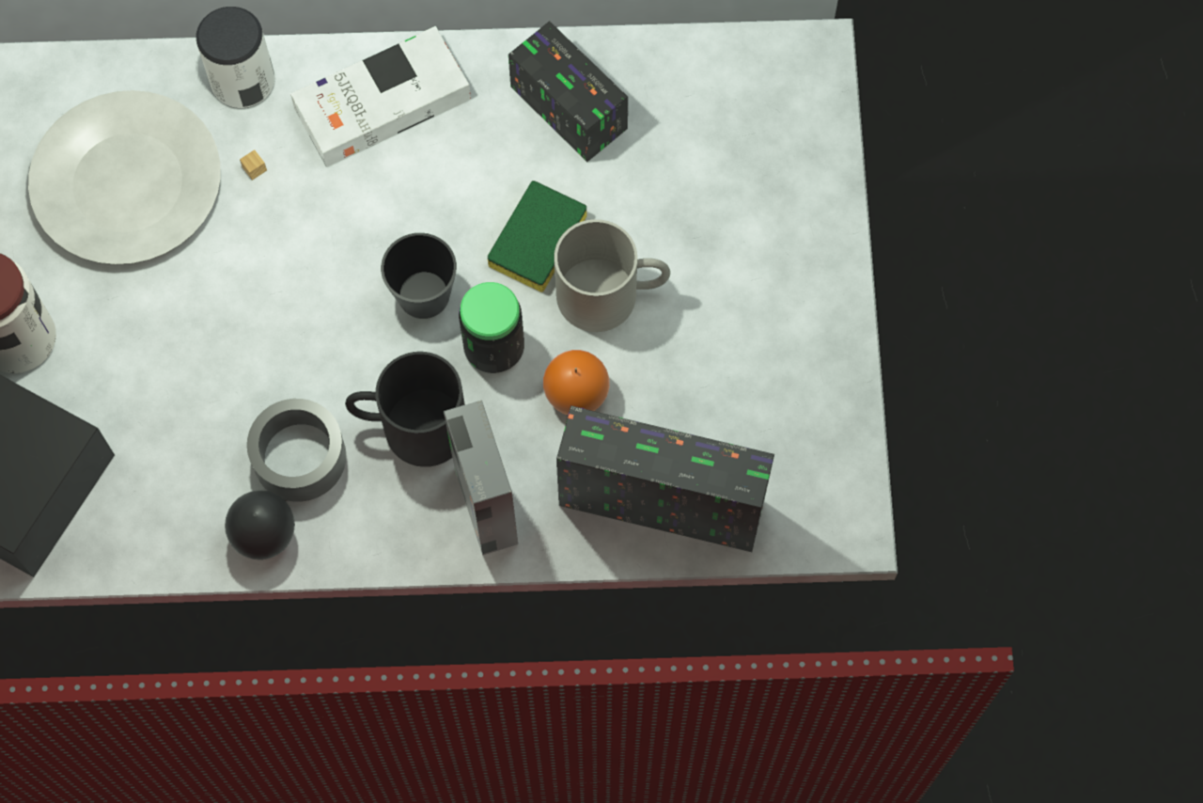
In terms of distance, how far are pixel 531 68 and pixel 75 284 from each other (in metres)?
0.562

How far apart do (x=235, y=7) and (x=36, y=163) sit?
28.8 cm

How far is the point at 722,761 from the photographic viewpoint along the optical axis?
84.10 inches

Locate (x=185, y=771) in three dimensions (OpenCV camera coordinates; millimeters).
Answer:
(-385, 343, 2100)

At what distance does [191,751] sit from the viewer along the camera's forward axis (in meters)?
2.018

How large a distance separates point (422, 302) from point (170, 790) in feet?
1.928

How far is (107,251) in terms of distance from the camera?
2.523 metres

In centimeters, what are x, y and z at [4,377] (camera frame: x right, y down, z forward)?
(-63.0, -2.5, 239.2)

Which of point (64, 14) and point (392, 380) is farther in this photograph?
point (64, 14)

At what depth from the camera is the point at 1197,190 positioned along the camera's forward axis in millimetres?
3553

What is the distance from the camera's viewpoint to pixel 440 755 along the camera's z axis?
6.788 ft

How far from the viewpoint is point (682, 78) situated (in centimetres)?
261.6

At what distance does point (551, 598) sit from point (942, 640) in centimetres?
57.4

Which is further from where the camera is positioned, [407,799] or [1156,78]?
[1156,78]

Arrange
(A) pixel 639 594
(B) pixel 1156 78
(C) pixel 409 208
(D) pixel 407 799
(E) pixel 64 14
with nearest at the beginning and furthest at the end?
(D) pixel 407 799 → (C) pixel 409 208 → (E) pixel 64 14 → (A) pixel 639 594 → (B) pixel 1156 78

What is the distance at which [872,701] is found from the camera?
6.292 ft

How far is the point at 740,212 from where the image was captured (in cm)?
255.7
